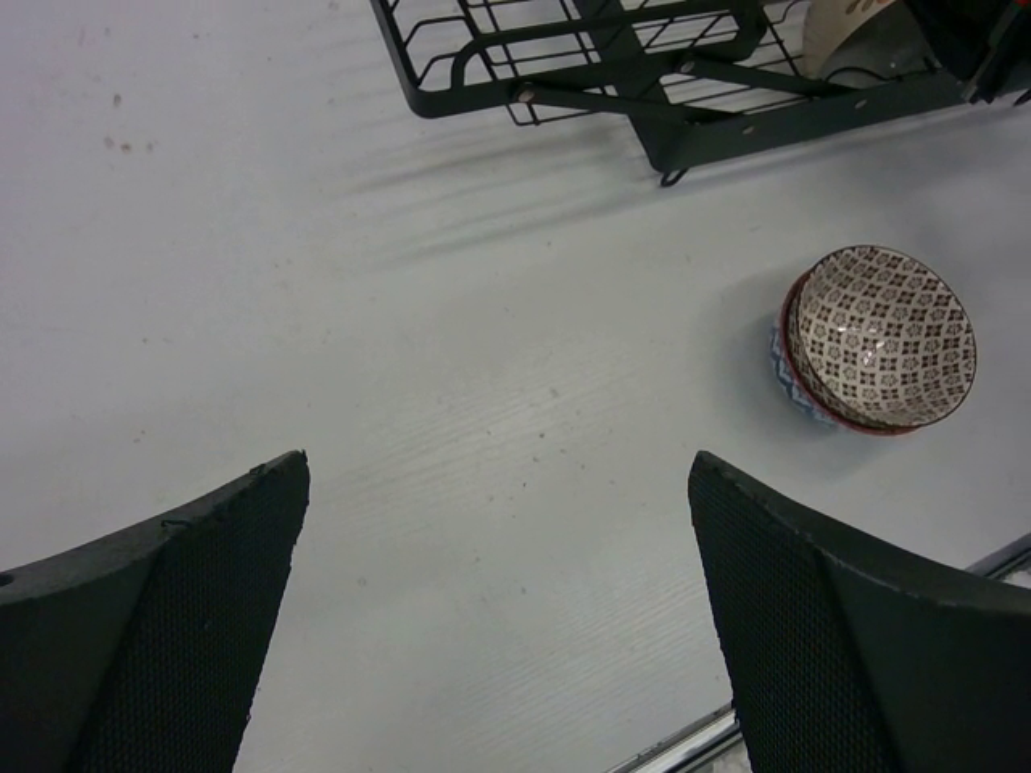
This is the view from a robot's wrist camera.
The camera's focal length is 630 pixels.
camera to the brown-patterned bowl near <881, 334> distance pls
The distance between the lens and the brown-patterned bowl near <881, 334> is 41.7 cm.
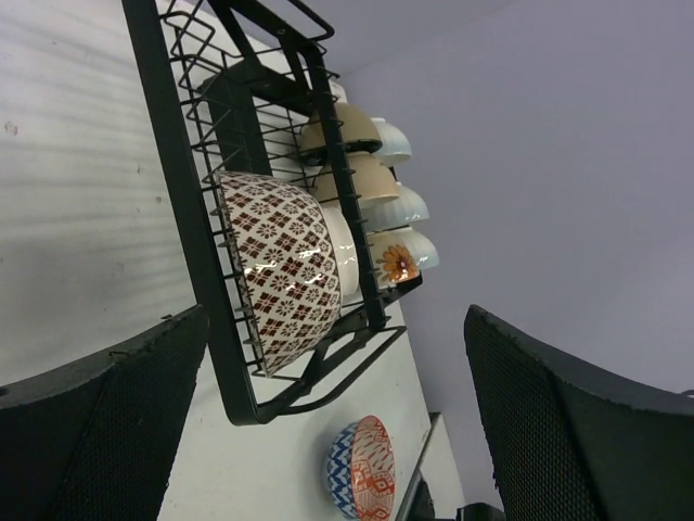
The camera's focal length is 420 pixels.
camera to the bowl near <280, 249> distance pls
The distance between the lens and the bowl near <280, 249> is 19.4 cm.
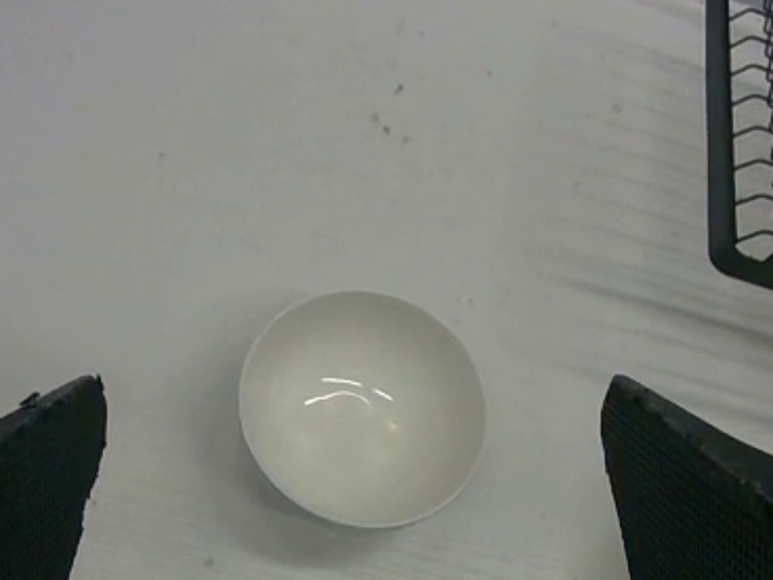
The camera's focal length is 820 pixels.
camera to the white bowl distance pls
The distance between the lens and the white bowl is 44.4 cm.
